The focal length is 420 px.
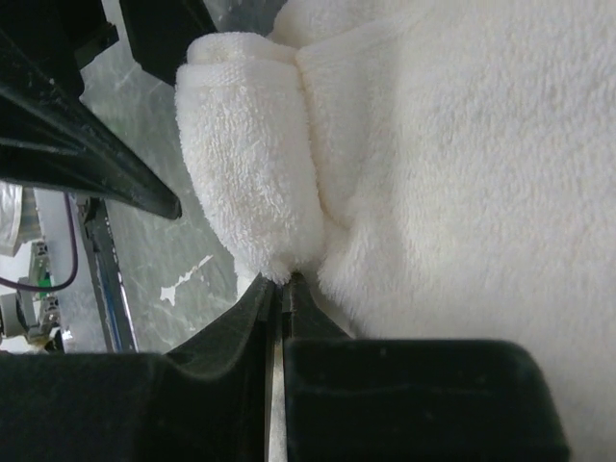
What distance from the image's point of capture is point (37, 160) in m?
0.17

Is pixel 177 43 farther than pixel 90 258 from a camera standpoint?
No

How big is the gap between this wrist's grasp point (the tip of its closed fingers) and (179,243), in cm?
17.6

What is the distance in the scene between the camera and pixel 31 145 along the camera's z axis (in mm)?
148

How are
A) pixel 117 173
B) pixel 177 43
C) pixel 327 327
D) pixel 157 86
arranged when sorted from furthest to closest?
pixel 157 86 → pixel 177 43 → pixel 117 173 → pixel 327 327

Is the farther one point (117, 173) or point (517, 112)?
point (117, 173)

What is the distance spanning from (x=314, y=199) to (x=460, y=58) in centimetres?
5.8

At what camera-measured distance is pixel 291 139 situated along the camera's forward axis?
127 mm

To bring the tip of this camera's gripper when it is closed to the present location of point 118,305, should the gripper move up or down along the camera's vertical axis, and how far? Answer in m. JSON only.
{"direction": "down", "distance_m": 0.065}

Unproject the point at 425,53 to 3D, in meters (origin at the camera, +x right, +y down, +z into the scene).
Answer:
(0.034, -0.051, 0.120)

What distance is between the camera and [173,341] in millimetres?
337

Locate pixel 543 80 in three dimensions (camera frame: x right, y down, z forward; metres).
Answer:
(0.057, -0.036, 0.100)

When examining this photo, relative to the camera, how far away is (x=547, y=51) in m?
0.10

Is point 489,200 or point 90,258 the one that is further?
point 90,258

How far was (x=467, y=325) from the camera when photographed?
115 mm

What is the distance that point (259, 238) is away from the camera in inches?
5.18

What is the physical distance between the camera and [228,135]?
126 mm

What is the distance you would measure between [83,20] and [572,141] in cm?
20.7

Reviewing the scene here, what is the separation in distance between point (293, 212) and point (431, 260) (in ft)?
0.14

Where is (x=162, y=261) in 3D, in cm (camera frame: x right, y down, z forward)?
(-11.9, 2.5, 33.7)

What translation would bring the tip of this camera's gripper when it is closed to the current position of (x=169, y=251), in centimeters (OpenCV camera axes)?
(-9.9, -0.2, 17.3)

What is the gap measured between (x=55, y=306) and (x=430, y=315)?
92.0cm

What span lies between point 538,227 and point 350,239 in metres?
0.06

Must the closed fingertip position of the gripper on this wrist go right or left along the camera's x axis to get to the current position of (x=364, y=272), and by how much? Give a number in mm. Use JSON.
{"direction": "right", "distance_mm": 27}

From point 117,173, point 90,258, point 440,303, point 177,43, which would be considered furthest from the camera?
point 90,258

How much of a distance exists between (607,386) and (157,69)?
0.684 feet

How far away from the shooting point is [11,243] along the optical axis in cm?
147.8
